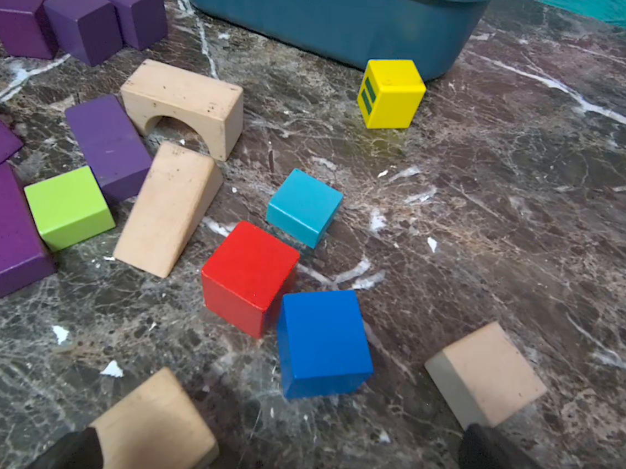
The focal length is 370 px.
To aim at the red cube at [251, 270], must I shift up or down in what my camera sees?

Up

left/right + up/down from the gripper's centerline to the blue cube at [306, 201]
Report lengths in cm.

1.5 cm right, 2.0 cm up

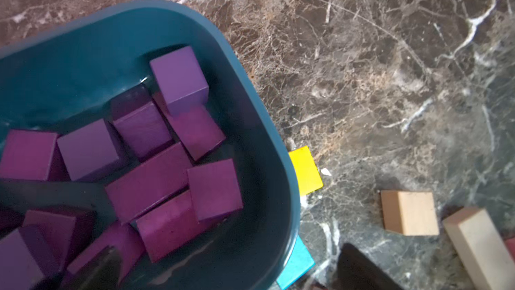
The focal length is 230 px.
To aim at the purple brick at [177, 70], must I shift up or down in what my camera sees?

Up

